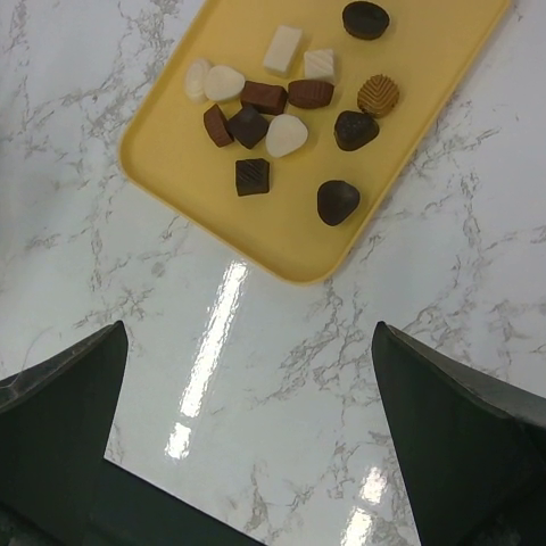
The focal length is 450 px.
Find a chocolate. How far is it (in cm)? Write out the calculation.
Position in the image: (269, 99)
Endpoints: (241, 95), (285, 102)
Span in the image = √((285 - 241)² + (102 - 95)²) = 45 px
Real span ≈ 3.6 cm
Depth = focal length · real span / span in the image = 450 · 3.6 / 45 = 36.0 cm
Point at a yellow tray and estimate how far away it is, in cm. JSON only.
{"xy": [432, 40], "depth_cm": 34.2}
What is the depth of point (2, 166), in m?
0.435
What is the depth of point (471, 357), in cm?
31.7
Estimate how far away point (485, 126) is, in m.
0.329
